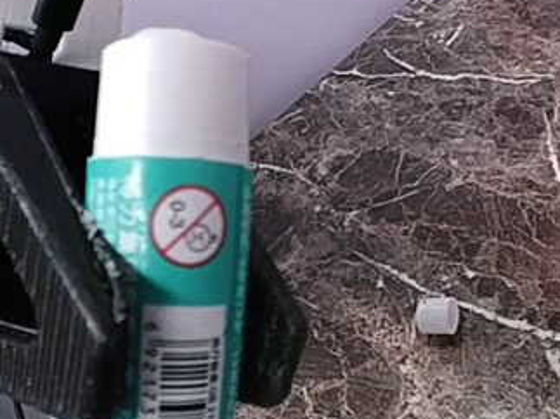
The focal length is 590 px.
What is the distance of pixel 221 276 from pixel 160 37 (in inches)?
1.29

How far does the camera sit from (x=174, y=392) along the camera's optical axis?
0.071 metres

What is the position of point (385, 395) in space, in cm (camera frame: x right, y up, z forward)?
(7.2, -12.0, 37.3)

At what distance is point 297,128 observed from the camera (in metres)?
0.666

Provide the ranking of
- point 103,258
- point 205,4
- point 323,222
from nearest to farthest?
1. point 103,258
2. point 323,222
3. point 205,4

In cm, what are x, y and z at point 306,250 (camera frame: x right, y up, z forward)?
(2.3, -3.5, 51.6)

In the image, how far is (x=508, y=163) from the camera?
1.504 ft

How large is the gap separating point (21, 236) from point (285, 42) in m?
0.690

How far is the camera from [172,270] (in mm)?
71

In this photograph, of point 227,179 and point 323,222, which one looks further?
point 323,222

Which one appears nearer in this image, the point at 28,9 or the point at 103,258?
the point at 103,258

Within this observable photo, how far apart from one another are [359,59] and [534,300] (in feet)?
1.371

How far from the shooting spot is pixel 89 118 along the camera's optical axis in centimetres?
13.0

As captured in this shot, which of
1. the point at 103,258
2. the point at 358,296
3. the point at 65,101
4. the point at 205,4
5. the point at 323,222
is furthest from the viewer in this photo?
the point at 205,4

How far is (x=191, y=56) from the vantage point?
0.076m

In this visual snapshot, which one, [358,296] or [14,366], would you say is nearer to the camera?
[14,366]

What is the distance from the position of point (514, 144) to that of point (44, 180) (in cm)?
45.7

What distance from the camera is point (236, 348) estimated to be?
7.7cm

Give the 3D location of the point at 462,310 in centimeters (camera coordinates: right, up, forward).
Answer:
(12.5, -6.7, 38.9)

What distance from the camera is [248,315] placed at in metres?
0.086

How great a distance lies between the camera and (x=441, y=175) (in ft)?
1.607

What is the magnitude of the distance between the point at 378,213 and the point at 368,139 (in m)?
0.109
